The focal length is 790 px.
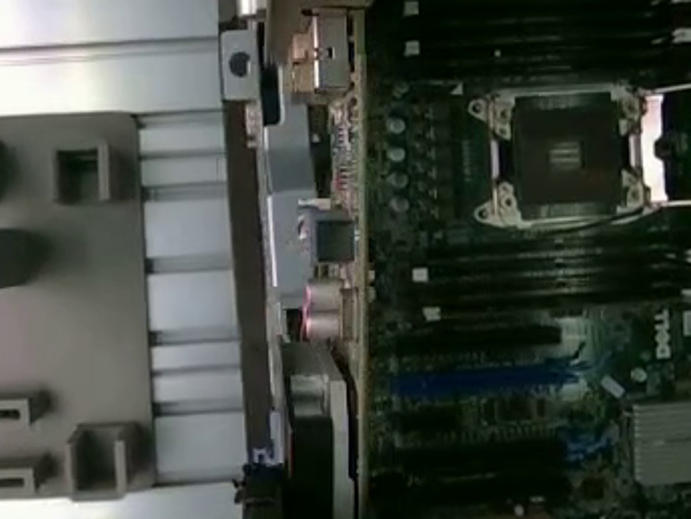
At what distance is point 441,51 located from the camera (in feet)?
1.385

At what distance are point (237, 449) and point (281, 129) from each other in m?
0.222

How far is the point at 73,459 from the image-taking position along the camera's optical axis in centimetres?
38.5

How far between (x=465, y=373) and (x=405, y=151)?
0.123 meters

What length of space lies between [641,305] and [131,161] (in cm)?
28.9

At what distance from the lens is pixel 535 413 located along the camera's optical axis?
1.437ft

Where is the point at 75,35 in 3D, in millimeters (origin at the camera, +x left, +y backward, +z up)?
(147, -418, 122)

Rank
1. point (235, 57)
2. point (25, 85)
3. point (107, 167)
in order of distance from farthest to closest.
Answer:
point (25, 85), point (107, 167), point (235, 57)

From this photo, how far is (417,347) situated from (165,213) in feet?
0.510

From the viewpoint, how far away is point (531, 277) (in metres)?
0.433

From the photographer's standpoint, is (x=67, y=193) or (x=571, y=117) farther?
(x=571, y=117)

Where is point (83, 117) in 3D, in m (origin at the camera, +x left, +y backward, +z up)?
(0.142, -0.416, 0.077)

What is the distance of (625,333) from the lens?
442 millimetres

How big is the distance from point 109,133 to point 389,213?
0.157 meters

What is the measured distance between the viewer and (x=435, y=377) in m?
0.429

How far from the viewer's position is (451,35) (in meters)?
0.422

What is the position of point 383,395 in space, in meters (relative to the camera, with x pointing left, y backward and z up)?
(-0.020, -0.427, -0.073)

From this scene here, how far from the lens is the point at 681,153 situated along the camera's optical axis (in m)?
0.444

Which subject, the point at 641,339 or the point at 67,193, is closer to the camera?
the point at 67,193

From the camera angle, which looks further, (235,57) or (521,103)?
(521,103)

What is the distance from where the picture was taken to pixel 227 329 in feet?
1.428

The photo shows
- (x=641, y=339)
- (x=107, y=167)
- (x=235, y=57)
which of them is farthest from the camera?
(x=641, y=339)

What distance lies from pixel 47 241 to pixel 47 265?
13 mm
